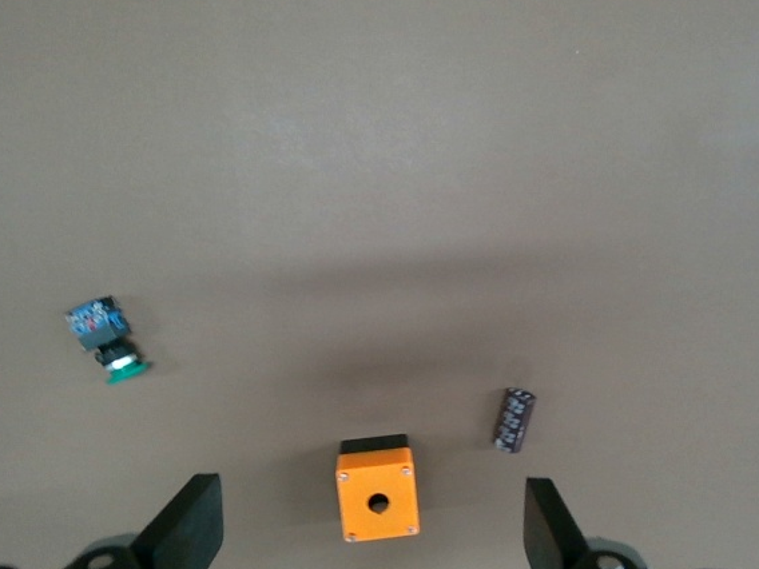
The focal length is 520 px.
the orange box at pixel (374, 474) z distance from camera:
49 cm.
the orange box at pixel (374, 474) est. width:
7 cm.
